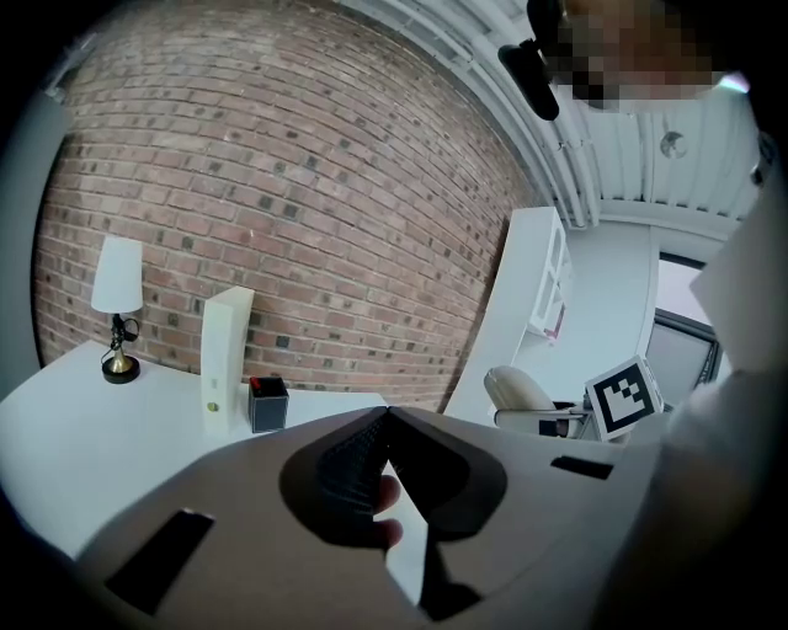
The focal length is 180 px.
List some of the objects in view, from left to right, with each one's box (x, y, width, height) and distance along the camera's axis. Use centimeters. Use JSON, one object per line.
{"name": "black square box", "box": [247, 378, 42, 55], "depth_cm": 36.4}
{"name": "beige office chair", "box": [484, 365, 114, 74], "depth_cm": 19.9}
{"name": "white shelf", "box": [527, 217, 44, 123], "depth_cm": 91.4}

